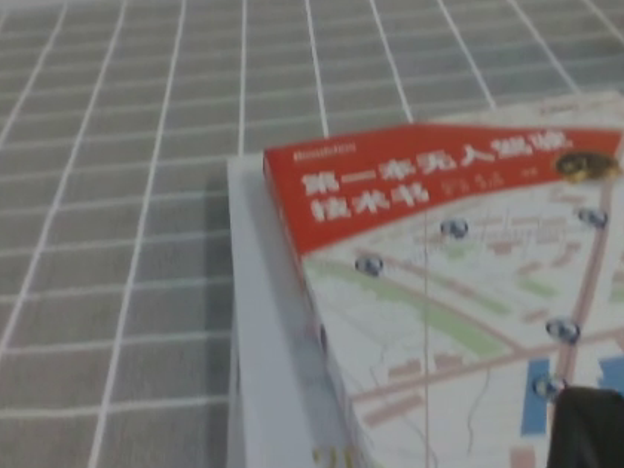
From the camera, how far is the red-covered book at 508,283 in centimeters? A rough figure will do. Format: JSON
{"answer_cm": 32}
How far into the scene is pixel 471,219, counting from the camera in centimeters? A rough figure will do. Format: JSON
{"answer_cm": 36}
What's the distance to pixel 239,315 from the camera position in centimeters? A rough figure will do. Format: JSON
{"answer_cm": 35}
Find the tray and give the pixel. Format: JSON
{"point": null}
